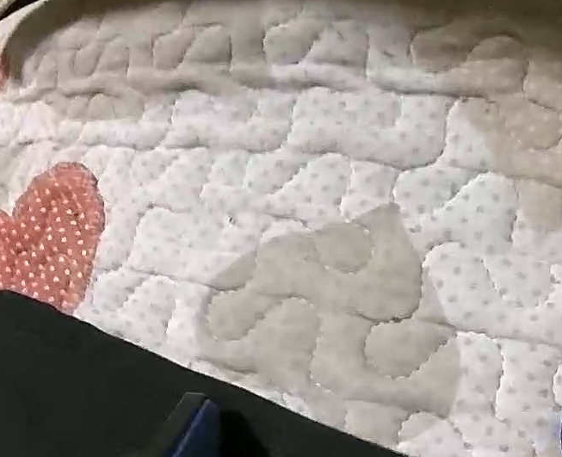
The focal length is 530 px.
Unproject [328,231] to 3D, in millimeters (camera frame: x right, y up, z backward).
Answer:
(12, -1, -130)

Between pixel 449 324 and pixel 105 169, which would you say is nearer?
pixel 449 324

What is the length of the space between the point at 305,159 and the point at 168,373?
0.215 ft

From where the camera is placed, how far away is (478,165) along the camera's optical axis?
0.12 m

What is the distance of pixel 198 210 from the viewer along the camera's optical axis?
5.85 inches

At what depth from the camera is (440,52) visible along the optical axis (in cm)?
12.9

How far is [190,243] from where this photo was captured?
14.6 centimetres

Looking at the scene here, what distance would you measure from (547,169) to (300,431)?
0.08m

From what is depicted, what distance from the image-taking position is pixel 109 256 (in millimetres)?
156

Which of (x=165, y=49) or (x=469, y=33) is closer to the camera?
(x=469, y=33)

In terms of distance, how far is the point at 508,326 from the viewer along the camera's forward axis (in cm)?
10.3

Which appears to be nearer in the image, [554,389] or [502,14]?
[554,389]

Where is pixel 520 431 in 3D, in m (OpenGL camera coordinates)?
(0.047, -0.041, -0.093)

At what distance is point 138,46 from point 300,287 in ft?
0.36

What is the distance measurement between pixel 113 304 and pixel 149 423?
39 mm

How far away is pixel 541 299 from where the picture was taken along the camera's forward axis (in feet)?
0.34

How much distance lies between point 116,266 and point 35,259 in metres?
0.04

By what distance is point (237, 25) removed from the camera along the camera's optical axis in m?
0.16

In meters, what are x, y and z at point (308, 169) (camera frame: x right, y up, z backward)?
(0.007, 0.015, -0.138)

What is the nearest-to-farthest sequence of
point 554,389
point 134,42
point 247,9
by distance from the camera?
point 554,389 < point 247,9 < point 134,42

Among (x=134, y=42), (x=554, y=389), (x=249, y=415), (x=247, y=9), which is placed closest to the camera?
(x=554, y=389)

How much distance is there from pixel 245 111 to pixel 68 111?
84 mm

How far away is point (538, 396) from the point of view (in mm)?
95
